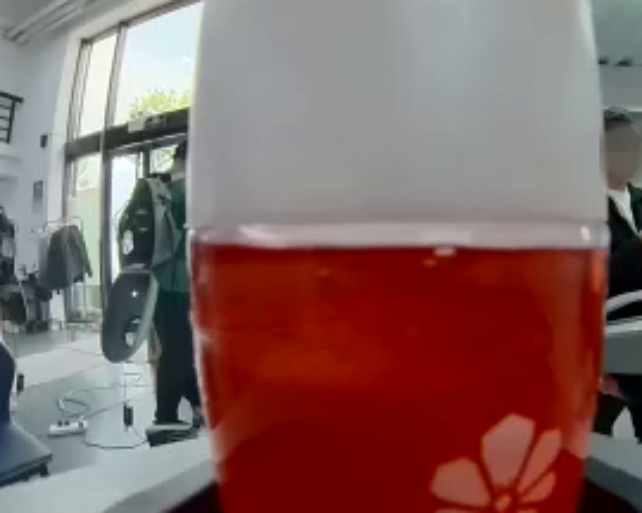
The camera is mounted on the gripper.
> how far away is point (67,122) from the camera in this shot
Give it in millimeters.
4772 mm.
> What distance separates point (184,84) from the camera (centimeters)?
420.7 cm.
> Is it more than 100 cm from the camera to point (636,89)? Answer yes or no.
Yes.
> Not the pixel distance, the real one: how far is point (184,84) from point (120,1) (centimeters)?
175.1 cm.
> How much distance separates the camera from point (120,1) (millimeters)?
4153 mm.
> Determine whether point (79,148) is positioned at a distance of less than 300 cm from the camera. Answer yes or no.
No.
